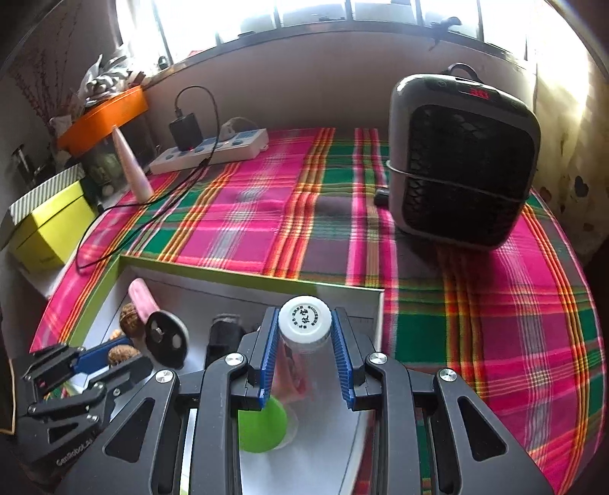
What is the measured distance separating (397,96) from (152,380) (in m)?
0.198

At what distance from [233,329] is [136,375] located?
0.082 meters

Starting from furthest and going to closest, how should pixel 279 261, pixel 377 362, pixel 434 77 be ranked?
pixel 279 261 > pixel 434 77 > pixel 377 362

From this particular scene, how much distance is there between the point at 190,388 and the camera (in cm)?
6.5

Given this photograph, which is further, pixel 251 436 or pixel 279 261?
pixel 279 261

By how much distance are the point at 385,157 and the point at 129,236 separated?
377mm

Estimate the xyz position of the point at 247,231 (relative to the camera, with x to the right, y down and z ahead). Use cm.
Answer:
(-5.3, -2.3, 22.4)

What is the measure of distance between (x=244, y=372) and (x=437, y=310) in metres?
0.134

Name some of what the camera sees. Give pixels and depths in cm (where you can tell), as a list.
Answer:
- yellow box (50, 225)
- white-capped clear bottle (305, 318)
- grey fan heater (463, 160): 11.6 cm

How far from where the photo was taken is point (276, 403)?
9.5 cm

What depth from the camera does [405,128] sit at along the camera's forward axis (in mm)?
125

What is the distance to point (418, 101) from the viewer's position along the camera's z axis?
0.354 ft

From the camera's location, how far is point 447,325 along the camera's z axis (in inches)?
5.25

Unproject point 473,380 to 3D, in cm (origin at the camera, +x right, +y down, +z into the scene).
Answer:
(10.9, 7.9, 10.4)

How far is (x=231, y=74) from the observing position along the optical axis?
37.0cm

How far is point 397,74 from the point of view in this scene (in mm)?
316

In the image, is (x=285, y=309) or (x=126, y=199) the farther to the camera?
(x=126, y=199)

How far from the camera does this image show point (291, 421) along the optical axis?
0.110m
